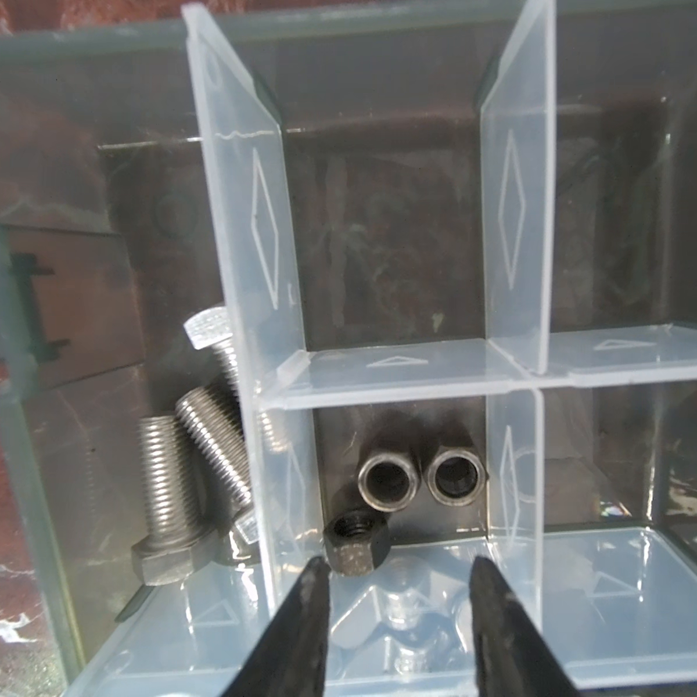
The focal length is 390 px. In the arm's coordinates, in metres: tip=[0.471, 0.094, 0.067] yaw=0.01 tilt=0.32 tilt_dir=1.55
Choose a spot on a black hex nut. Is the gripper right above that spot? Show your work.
Black hex nut: pixel (355, 543)
Going straight down, the gripper lands at: (400, 490)
Gap right in the picture: about -0.015 m
Gap up in the picture: about -0.015 m
Picture right, in the arm's axes = (cos(yaw), sin(yaw)) = (cos(0.01), sin(0.01)) = (1.000, 0.010)
Picture up, in the arm's axes = (-sin(yaw), cos(yaw)) = (-0.010, 1.000)
Move = gap right * picture right + gap up * picture up = -0.015 * (1.000, 0.010) + (-0.015) * (-0.010, 1.000) = (-0.015, -0.015) m
Target = tip + move = (0.471, 0.094) + (-0.015, -0.015) = (0.456, 0.079) m
Distance to move = sqrt((-0.015)^2 + (-0.015)^2) = 0.021 m
Lined up (within 0.02 m)? 0.021 >= 0.02, so no
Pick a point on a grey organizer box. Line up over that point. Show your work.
Grey organizer box: pixel (14, 423)
Going straight down, the gripper lands at: (400, 490)
Gap right in the picture: about -0.096 m
Gap up in the picture: about 0.033 m
Picture right, in the arm's axes = (cos(yaw), sin(yaw)) = (cos(0.01), sin(0.01)) = (1.000, 0.010)
Picture up, in the arm's axes = (-sin(yaw), cos(yaw)) = (-0.010, 1.000)
Move = gap right * picture right + gap up * picture up = -0.096 * (1.000, 0.010) + 0.033 * (-0.010, 1.000) = (-0.096, 0.032) m
Target = tip + move = (0.471, 0.094) + (-0.096, 0.032) = (0.375, 0.126) m
Distance to move = sqrt((-0.096)^2 + 0.032^2) = 0.101 m
Lined up before the move (within 0.02 m)? 0.101 >= 0.02, so no
